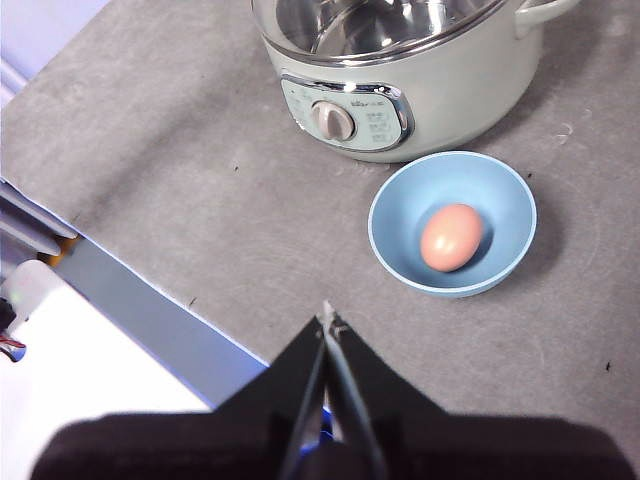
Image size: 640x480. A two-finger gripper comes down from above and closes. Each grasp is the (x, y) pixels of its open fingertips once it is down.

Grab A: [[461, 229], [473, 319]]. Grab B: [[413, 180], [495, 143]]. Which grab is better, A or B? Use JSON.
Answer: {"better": "A", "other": "finger_hits_object"}

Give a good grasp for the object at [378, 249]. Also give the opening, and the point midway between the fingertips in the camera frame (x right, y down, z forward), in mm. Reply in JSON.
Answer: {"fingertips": [[458, 232], [547, 219]], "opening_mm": 64, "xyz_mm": [134, -9, 348]}

